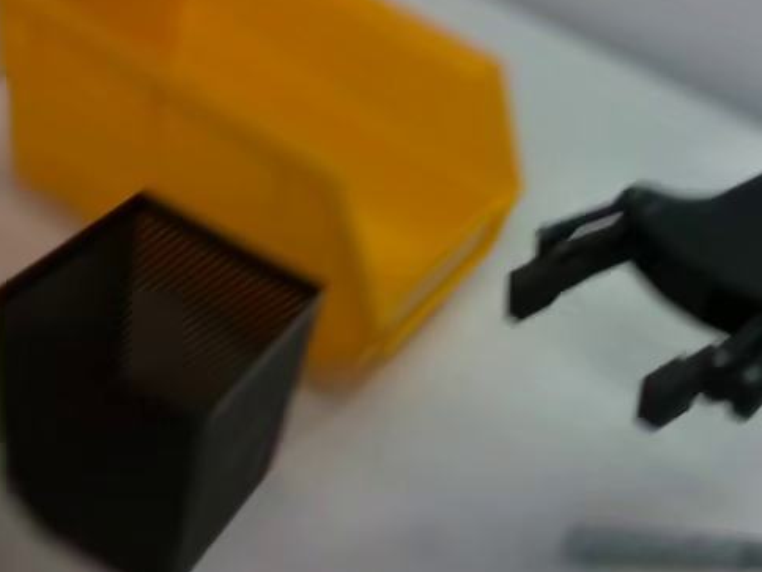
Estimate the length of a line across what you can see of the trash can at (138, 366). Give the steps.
Physical size ≈ 11.5 cm
Endpoints: (51, 531), (210, 234)
Apparent size = √((210 − 51)² + (531 − 234)²) = 337 px
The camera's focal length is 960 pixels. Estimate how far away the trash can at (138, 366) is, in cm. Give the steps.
Distance from the camera = focal length × physical size / apparent size = 960 × 11.5 / 337 = 32.8 cm
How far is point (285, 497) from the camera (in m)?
0.374
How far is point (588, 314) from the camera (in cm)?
51.7
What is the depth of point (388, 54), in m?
0.466
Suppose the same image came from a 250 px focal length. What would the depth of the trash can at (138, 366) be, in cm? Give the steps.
Distance from the camera = focal length × physical size / apparent size = 250 × 11.5 / 337 = 8.5 cm
